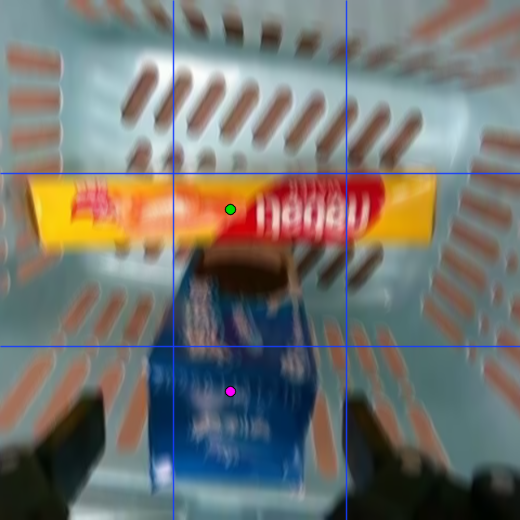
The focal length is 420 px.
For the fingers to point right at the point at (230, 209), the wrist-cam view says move up.
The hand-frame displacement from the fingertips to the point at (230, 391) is 0.2 cm to the right, 1.0 cm up and 1.2 cm back.
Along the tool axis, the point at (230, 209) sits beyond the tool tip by 5.1 cm.
